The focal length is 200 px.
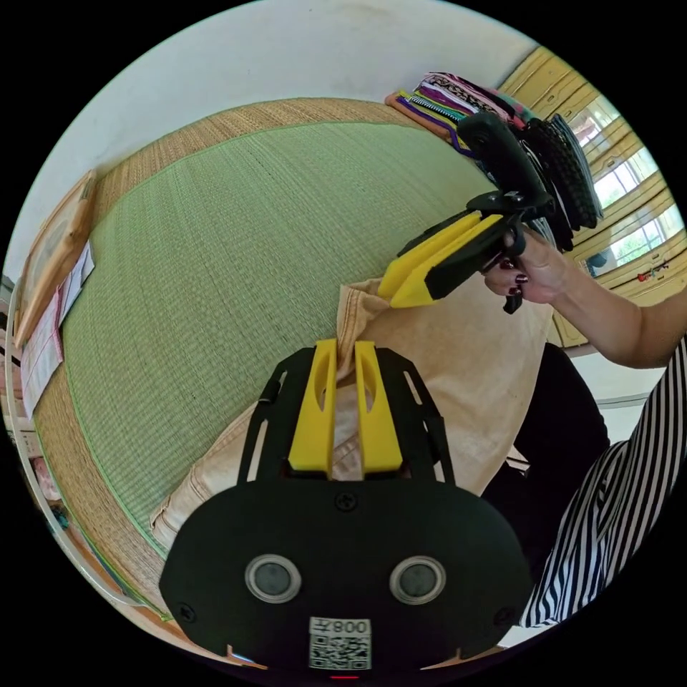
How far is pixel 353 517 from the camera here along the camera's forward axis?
44 millimetres
